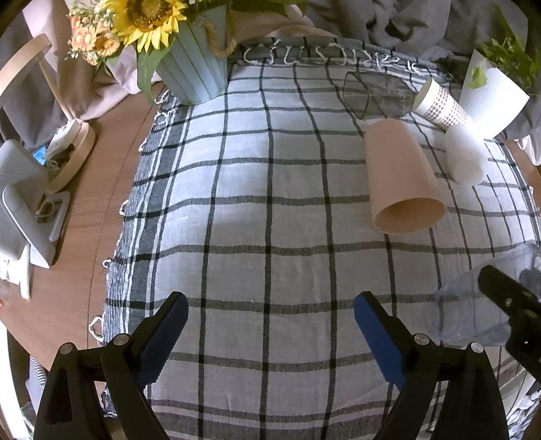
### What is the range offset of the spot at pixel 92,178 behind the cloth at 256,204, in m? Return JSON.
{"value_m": 0.063}

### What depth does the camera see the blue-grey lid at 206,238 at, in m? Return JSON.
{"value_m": null}

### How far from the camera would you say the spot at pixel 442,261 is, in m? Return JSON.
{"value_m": 0.185}

